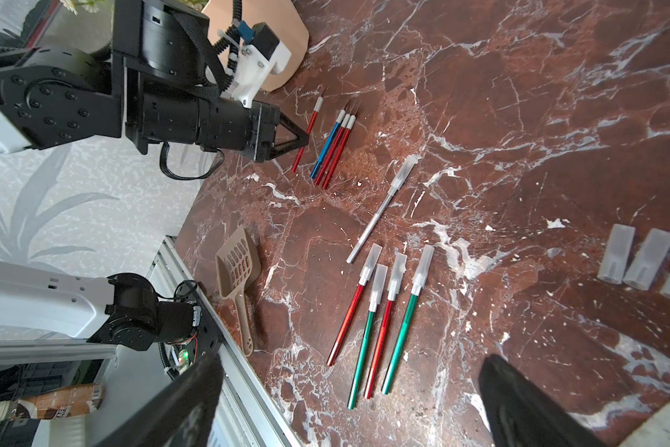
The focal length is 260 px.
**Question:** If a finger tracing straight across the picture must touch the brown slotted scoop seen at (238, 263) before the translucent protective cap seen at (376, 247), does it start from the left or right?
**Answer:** left

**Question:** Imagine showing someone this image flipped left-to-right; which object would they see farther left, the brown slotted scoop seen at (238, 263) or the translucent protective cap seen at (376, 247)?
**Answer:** the translucent protective cap

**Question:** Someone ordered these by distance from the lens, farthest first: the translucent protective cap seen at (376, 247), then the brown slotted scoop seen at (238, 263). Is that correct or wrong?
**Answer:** wrong

